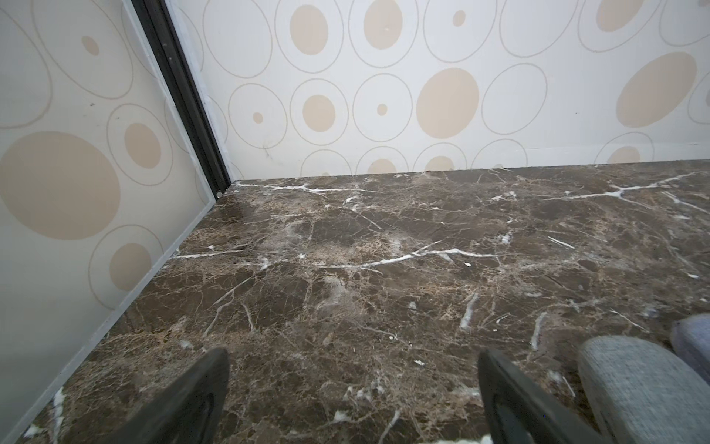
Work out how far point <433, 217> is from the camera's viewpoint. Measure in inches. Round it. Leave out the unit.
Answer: 13
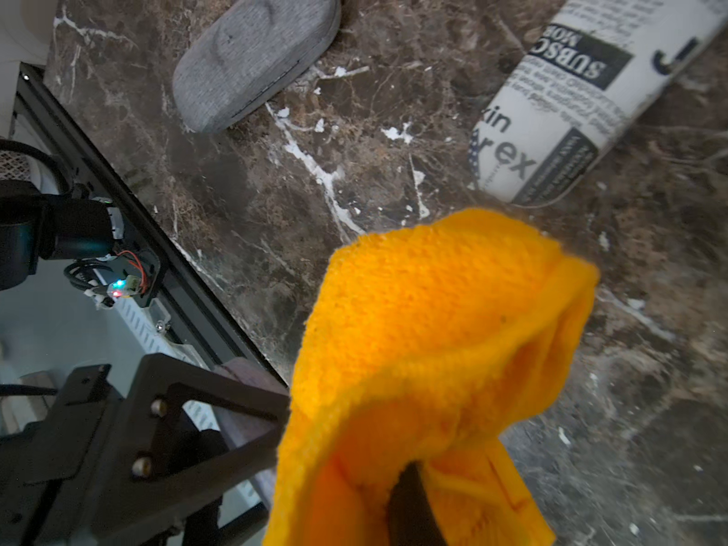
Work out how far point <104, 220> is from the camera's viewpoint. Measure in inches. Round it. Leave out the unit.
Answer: 13
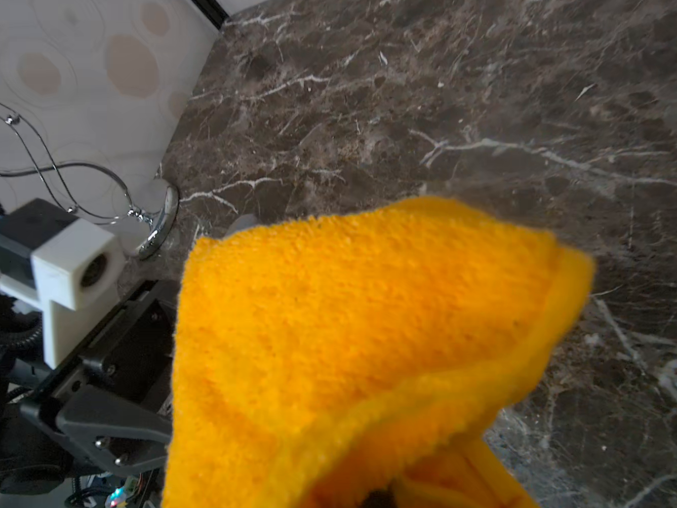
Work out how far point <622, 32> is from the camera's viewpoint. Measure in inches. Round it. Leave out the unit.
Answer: 12
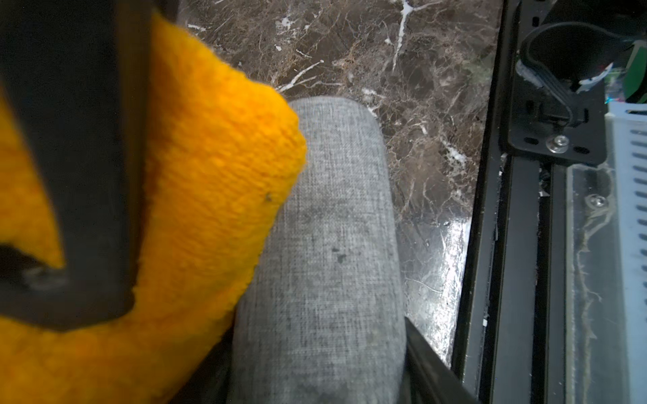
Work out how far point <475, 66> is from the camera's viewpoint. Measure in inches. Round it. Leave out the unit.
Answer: 10
